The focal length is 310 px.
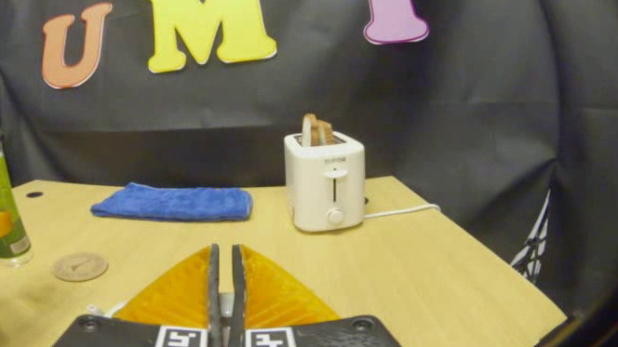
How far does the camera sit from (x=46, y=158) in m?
0.72

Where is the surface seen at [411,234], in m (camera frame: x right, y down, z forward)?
(0.180, 0.124, 0.480)

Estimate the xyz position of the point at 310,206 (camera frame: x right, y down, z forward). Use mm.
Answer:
(4, 64, 500)

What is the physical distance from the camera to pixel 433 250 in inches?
16.48

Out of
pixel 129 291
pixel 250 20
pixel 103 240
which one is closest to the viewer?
pixel 129 291

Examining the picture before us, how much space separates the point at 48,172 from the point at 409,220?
1.08 m

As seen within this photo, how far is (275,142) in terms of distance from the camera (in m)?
0.69

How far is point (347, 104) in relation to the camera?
66.5cm

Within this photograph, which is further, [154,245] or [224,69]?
[224,69]

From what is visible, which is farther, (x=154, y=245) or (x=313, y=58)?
(x=313, y=58)

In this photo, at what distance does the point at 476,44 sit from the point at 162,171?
88.8cm

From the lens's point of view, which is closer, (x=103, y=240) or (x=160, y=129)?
(x=103, y=240)

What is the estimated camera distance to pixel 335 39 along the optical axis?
60.6 centimetres

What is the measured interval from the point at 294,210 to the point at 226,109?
333 millimetres

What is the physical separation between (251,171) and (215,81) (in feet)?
0.88

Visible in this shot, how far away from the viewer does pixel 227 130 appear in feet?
2.24

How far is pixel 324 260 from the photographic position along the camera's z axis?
431 mm

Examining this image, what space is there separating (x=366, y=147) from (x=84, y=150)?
806mm

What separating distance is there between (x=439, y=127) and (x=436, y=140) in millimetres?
36

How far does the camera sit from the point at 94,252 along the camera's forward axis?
0.39 metres

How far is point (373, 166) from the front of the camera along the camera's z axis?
0.75 meters

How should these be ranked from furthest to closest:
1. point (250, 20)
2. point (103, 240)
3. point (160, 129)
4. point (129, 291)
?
point (160, 129) > point (250, 20) > point (103, 240) > point (129, 291)

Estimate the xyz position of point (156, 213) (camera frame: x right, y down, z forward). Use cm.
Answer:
(-30.0, 10.4, 54.5)
